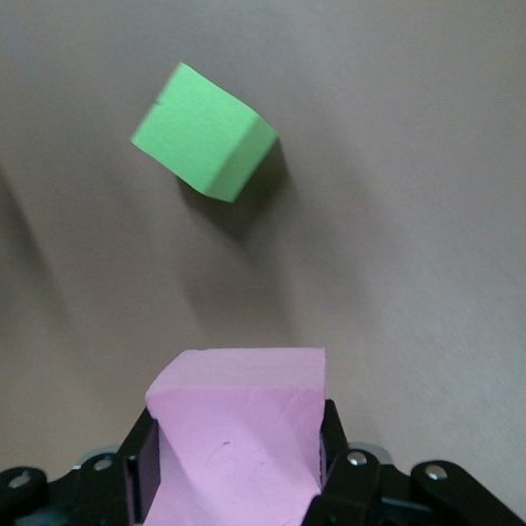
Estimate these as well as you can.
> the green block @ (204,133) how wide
7.9 cm
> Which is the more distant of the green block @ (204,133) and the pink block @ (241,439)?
the green block
